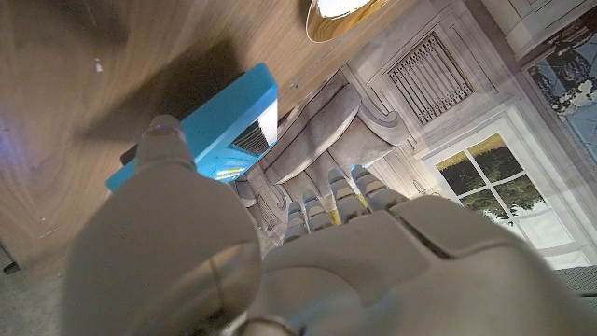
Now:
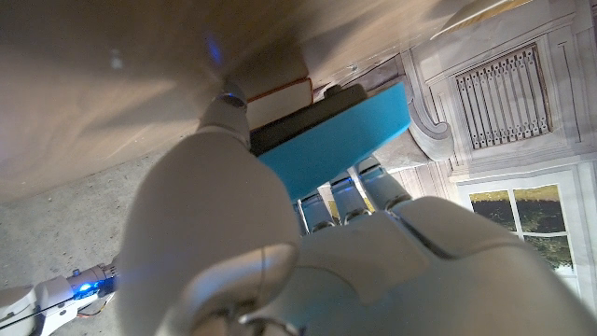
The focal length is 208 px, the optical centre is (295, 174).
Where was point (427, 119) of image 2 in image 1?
[378, 112]
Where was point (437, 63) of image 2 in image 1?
[370, 67]
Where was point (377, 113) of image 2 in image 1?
[252, 79]
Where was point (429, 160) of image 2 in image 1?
[392, 146]
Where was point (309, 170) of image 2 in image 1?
[217, 117]
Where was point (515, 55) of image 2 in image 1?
[423, 44]
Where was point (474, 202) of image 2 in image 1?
[442, 170]
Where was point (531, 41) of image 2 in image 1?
[430, 31]
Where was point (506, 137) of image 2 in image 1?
[443, 107]
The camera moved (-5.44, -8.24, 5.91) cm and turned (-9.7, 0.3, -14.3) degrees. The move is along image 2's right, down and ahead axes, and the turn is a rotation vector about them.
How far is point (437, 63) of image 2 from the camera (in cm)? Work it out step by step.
In image 1: (370, 67)
Lens distortion: small, but non-square pixels can throw off triangulation
Depth ≈ 54.4 cm
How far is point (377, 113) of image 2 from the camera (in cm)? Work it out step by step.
In image 1: (252, 79)
Lens distortion: small, but non-square pixels can throw off triangulation
Depth ≈ 10.2 cm
